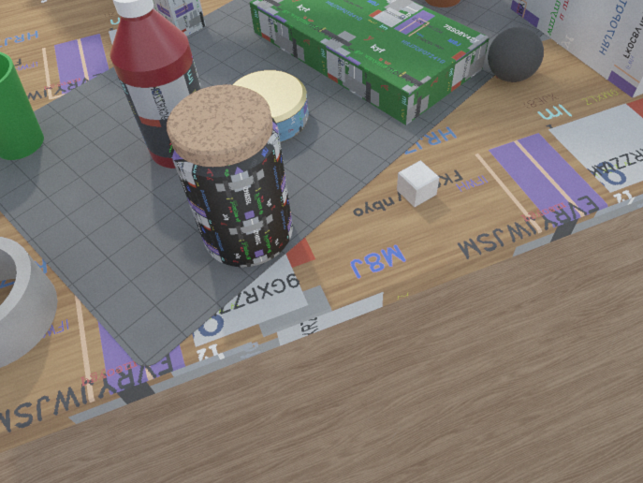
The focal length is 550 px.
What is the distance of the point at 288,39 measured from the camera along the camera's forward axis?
0.638 meters

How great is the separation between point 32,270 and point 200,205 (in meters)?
0.146

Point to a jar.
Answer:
[232, 173]

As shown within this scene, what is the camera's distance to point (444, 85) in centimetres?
57.7

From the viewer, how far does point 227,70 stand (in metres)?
0.643

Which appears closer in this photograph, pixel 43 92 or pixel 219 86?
pixel 219 86

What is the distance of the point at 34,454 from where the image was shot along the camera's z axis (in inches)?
47.51

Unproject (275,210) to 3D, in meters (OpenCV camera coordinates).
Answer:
(-0.036, -0.025, 0.433)

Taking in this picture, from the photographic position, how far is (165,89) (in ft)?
1.560

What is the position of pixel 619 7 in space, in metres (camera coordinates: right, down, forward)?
(0.298, -0.234, 0.547)

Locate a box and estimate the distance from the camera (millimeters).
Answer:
(370, 39), 593 millimeters

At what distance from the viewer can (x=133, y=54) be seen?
453 mm

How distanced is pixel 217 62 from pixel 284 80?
0.427 feet

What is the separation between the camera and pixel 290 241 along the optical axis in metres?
0.489

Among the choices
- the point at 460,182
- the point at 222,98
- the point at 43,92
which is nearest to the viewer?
the point at 222,98

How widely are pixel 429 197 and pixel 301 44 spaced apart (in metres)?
0.250

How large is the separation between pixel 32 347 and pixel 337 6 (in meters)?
0.480

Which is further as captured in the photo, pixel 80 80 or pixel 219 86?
pixel 80 80

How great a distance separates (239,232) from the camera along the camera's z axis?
42.9 cm
